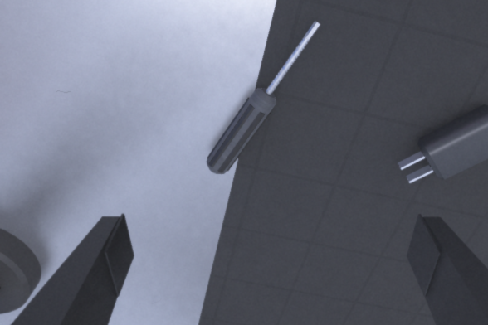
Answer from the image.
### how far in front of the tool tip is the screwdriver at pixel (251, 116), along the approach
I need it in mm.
About 115 mm.

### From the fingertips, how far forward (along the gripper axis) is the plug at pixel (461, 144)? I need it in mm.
107 mm forward.

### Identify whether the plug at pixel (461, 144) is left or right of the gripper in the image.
That's right.

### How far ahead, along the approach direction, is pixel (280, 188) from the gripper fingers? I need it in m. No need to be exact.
Pixel (280, 188): 0.13 m.

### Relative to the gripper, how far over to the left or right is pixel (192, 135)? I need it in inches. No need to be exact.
2 in to the left, roughly.

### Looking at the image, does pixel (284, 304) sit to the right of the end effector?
Yes.

